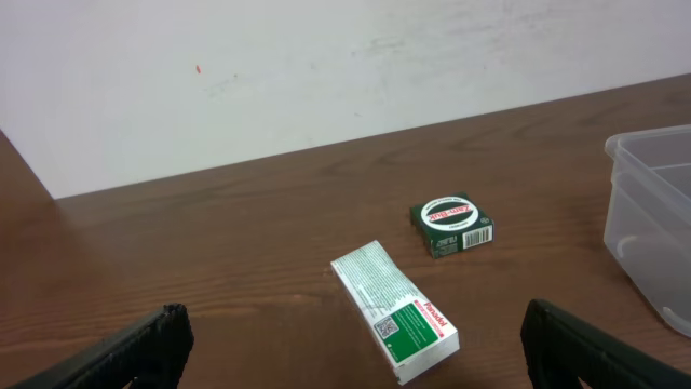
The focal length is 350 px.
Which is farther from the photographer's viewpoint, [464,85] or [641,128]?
[464,85]

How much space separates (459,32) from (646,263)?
0.41 meters

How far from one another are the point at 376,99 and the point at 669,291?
0.44 meters

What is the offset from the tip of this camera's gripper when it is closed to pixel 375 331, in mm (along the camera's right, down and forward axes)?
(20, 64, 156)

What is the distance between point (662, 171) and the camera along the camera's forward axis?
0.854ft

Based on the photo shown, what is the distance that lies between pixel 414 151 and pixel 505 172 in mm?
141

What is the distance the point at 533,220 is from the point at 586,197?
0.07m

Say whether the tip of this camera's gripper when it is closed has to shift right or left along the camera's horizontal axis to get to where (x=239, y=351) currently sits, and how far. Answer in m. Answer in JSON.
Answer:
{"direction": "left", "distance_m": 0.090}

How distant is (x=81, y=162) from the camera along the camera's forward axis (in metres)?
0.62

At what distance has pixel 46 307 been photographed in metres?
0.39

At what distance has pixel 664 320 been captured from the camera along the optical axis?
0.797 ft

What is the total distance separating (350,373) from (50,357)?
0.953 ft

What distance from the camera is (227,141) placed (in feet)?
1.99

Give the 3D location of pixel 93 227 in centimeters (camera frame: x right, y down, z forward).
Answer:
(-38.7, 4.9, 52.8)

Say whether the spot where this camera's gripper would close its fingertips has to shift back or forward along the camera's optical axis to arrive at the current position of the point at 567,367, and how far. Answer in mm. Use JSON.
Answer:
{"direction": "back", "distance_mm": 19}

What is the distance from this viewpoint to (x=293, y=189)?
0.51m

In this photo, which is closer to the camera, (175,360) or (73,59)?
(175,360)

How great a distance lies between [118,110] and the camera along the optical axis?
57.1cm

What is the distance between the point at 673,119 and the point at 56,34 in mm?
873

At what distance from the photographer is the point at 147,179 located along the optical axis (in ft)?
2.10

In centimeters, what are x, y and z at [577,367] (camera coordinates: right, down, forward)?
(4.8, 3.6, 7.2)

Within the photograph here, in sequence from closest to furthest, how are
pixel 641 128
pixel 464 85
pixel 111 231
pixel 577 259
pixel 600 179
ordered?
1. pixel 577 259
2. pixel 600 179
3. pixel 641 128
4. pixel 111 231
5. pixel 464 85

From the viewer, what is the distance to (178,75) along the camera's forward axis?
54.6 centimetres

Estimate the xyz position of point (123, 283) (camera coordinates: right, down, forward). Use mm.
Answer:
(-257, 101, 398)

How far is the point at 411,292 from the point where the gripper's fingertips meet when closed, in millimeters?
186

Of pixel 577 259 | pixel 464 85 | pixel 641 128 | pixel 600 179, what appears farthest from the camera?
pixel 464 85

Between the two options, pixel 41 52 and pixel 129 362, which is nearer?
pixel 129 362
